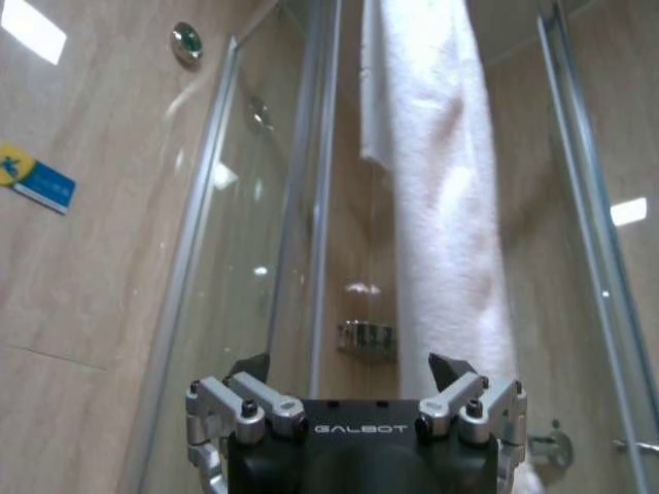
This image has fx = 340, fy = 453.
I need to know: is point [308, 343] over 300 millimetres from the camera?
Yes.
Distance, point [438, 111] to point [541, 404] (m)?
0.905 metres.
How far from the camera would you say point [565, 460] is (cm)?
93.7 centimetres.
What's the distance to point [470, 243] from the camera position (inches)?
14.5 inches.
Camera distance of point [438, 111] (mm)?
426 millimetres.
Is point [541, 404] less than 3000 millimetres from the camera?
Yes.
